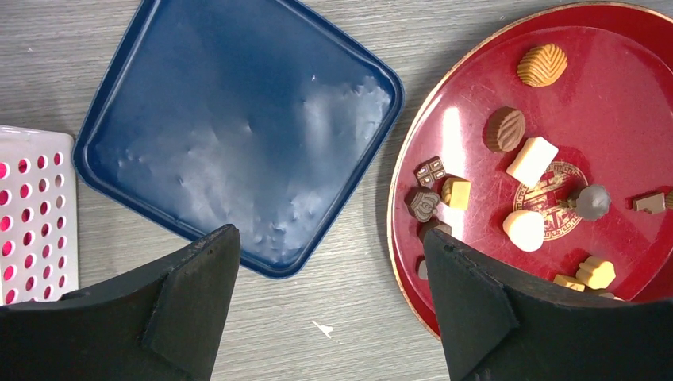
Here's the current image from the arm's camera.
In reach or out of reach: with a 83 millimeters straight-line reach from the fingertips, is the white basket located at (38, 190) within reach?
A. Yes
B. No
B.
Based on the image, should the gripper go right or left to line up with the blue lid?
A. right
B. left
B.
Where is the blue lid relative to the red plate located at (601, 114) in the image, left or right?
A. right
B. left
B.
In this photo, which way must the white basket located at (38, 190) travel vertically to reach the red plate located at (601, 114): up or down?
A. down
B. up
B.
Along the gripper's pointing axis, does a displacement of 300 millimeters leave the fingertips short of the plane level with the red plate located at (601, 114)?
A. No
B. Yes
A.
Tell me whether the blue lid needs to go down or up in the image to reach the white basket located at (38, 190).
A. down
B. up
A.
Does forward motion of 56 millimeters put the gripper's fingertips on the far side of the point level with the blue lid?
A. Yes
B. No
B.
